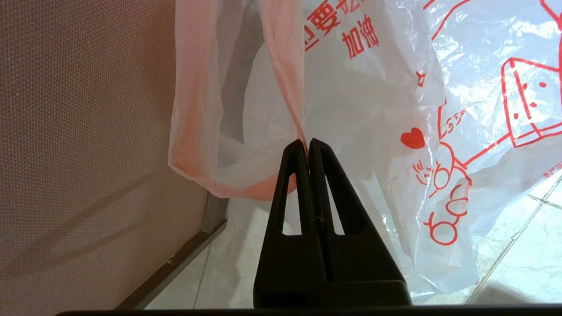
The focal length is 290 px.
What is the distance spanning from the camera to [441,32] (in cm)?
22.1

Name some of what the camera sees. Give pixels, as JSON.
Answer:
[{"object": "new bag", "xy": [372, 114]}]

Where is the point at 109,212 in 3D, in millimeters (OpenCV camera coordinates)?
(-110, 34, 185)

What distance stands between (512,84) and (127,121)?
0.279m

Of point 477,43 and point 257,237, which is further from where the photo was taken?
point 257,237

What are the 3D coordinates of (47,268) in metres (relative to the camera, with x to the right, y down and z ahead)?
(-0.126, 0.059, 0.155)

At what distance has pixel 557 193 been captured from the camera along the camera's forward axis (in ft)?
0.854

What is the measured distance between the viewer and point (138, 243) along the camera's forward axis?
0.229 metres

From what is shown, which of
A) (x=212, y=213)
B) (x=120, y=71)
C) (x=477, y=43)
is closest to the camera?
(x=120, y=71)

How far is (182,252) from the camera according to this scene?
0.300 meters

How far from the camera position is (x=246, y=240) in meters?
0.382

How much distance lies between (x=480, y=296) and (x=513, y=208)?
10.8 centimetres

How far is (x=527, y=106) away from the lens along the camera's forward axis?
0.725 feet

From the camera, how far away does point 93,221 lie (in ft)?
0.572

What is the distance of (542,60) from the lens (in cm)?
21.2

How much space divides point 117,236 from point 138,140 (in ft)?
0.236

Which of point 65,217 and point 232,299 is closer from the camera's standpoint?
point 65,217

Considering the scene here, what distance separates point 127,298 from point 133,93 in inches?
6.92
